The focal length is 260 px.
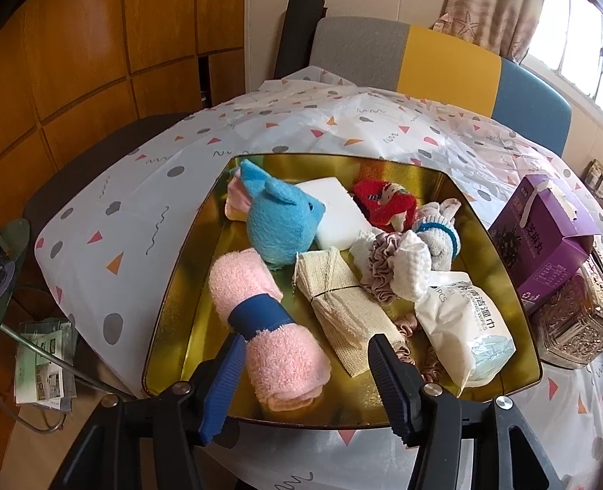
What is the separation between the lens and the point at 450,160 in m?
0.453

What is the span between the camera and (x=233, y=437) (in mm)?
140

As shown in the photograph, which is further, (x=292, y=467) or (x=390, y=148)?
(x=390, y=148)

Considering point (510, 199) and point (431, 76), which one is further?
point (431, 76)

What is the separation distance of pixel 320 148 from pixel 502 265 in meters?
0.326

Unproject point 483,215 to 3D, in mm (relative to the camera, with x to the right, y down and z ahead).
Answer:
(288, -54, 333)

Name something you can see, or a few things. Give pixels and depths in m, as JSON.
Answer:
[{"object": "pink towel", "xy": [266, 329], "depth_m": 0.157}, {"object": "gold tray", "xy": [182, 312], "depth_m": 0.179}]

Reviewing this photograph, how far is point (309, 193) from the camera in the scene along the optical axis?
28.1 centimetres

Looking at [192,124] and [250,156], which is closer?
[250,156]

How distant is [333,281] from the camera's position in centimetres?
20.2

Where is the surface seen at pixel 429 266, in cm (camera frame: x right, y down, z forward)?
(8.3, 1.2, 15.2)

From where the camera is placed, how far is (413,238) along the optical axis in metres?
0.159

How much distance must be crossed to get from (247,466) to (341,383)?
0.094 metres

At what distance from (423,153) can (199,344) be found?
1.630 feet

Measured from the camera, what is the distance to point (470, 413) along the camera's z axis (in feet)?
0.186

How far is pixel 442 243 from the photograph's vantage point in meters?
0.204

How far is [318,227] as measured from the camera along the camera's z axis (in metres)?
0.247

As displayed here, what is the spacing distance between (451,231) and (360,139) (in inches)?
10.97
